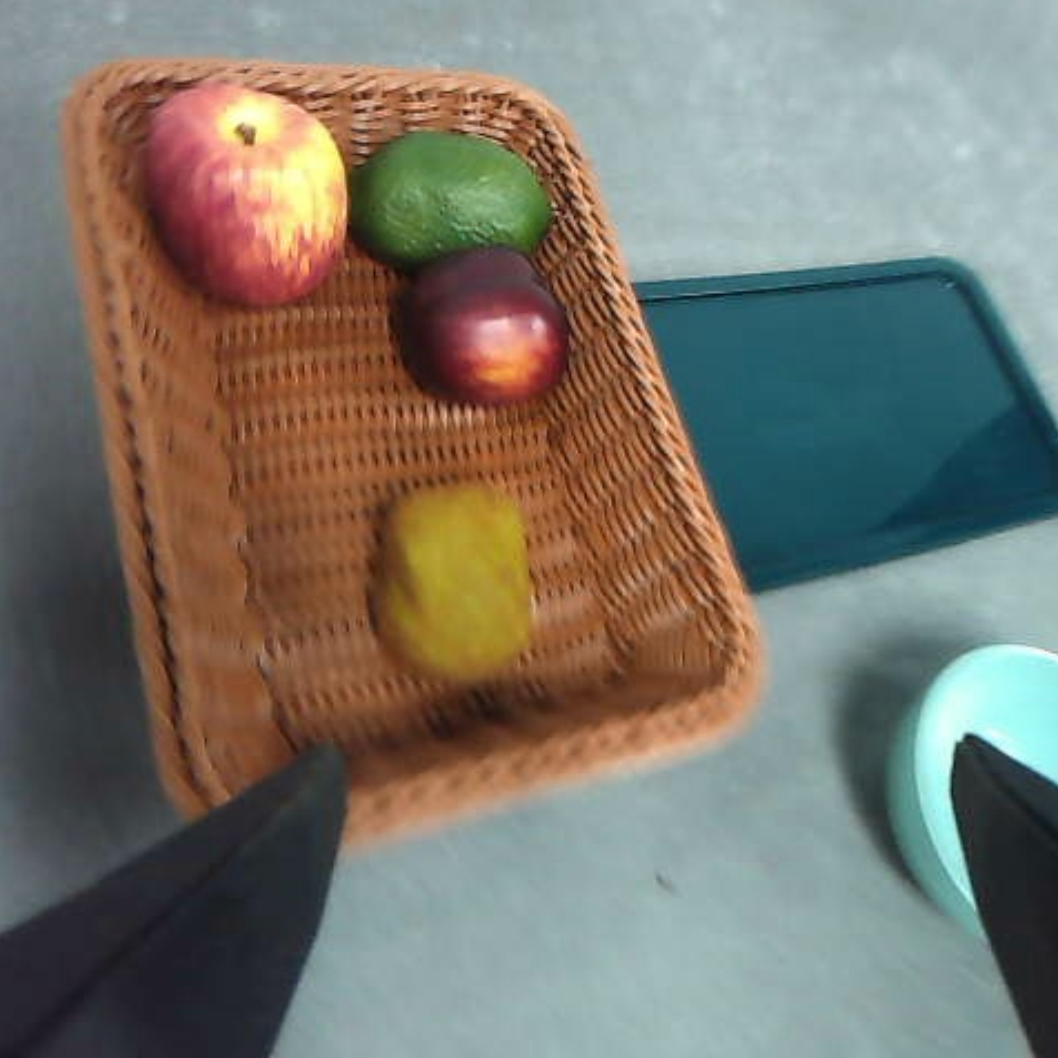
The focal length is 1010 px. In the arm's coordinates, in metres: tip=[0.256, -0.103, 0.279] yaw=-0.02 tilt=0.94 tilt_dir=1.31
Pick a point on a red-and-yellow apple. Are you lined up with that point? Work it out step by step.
Red-and-yellow apple: at (247, 190)
Going straight down, the gripper lands at: (409, 1005)
Gap right in the image ≈ -0.097 m
Gap up in the image ≈ 0.244 m
Image right, in the arm's axes = (cos(yaw), sin(yaw)) = (cos(-0.02), sin(-0.02)) = (1.000, -0.020)
Image up, in the arm's axes = (-sin(yaw), cos(yaw)) = (0.020, 1.000)
Move = gap right * image right + gap up * image up = -0.097 * (1.000, -0.020) + 0.244 * (0.020, 1.000) = (-0.092, 0.246) m
New position = tip + move = (0.256, -0.103) + (-0.092, 0.246) = (0.164, 0.143) m
Distance to move = sqrt((-0.092)^2 + 0.246^2) = 0.263 m
Lined up (within 0.02 m)? 0.263 >= 0.02, so no
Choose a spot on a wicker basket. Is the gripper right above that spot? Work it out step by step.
Wicker basket: at (172, 570)
Going straight down, the gripper lands at: (409, 1005)
Gap right in the image ≈ -0.092 m
Gap up in the image ≈ 0.108 m
Image right, in the arm's axes = (cos(yaw), sin(yaw)) = (cos(-0.02), sin(-0.02)) = (1.000, -0.020)
Image up, in the arm's axes = (-sin(yaw), cos(yaw)) = (0.020, 1.000)
Move = gap right * image right + gap up * image up = -0.092 * (1.000, -0.020) + 0.108 * (0.020, 1.000) = (-0.090, 0.110) m
New position = tip + move = (0.256, -0.103) + (-0.090, 0.110) = (0.166, 0.007) m
Distance to move = sqrt((-0.090)^2 + 0.110^2) = 0.142 m
Lined up (within 0.02 m)? 0.142 >= 0.02, so no
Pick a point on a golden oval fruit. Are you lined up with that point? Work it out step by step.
Golden oval fruit: at (454, 579)
Going straight down, the gripper lands at: (409, 1005)
Gap right in the image ≈ -0.009 m, after correcting for the viewing angle (in raw pixels, the point is right of the landing spot)
Gap up in the image ≈ 0.121 m
Image right, in the arm's axes = (cos(yaw), sin(yaw)) = (cos(-0.02), sin(-0.02)) = (1.000, -0.020)
Image up, in the arm's axes = (-sin(yaw), cos(yaw)) = (0.020, 1.000)
Move = gap right * image right + gap up * image up = -0.009 * (1.000, -0.020) + 0.121 * (0.020, 1.000) = (-0.007, 0.121) m
New position = tip + move = (0.256, -0.103) + (-0.007, 0.121) = (0.249, 0.018) m
Distance to move = sqrt((-0.007)^2 + 0.121^2) = 0.121 m
Lined up (within 0.02 m)? 0.121 >= 0.02, so no
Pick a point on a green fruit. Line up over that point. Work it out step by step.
Green fruit: at (452, 196)
Going straight down, the gripper lands at: (409, 1005)
Gap right in the image ≈ -0.029 m, after correcting for the viewing angle (in raw pixels, the point is right of the landing spot)
Gap up in the image ≈ 0.280 m
Image right, in the arm's axes = (cos(yaw), sin(yaw)) = (cos(-0.02), sin(-0.02)) = (1.000, -0.020)
Image up, in the arm's axes = (-sin(yaw), cos(yaw)) = (0.020, 1.000)
Move = gap right * image right + gap up * image up = -0.029 * (1.000, -0.020) + 0.280 * (0.020, 1.000) = (-0.023, 0.281) m
New position = tip + move = (0.256, -0.103) + (-0.023, 0.281) = (0.233, 0.178) m
Distance to move = sqrt((-0.023)^2 + 0.281^2) = 0.282 m
Already lined up (within 0.02 m)? 0.282 >= 0.02, so no
